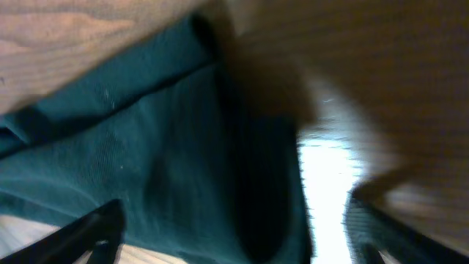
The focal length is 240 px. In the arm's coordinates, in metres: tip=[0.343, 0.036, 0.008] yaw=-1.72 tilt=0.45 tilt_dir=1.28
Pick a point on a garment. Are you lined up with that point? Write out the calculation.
Garment: pixel (145, 136)
Where the gripper would land: (253, 187)
Gap right in the image ≈ -0.044 m
Gap up in the image ≈ 0.026 m
Image right, in the arm's axes = (cos(yaw), sin(yaw)) = (cos(-1.72), sin(-1.72)) = (-0.149, -0.989)
Image up, in the arm's axes = (-sin(yaw), cos(yaw)) = (0.989, -0.149)
Move = gap right × image right + gap up × image up = -0.044 × (-0.149, -0.989) + 0.026 × (0.989, -0.149) = (0.032, 0.040) m
New position = tip + move = (0.343, 0.036) + (0.032, 0.040) = (0.375, 0.076) m
Distance to move = √(0.032² + 0.040²) = 0.051 m
Lined up (within 0.02 m)? 0.051 ≥ 0.02, so no
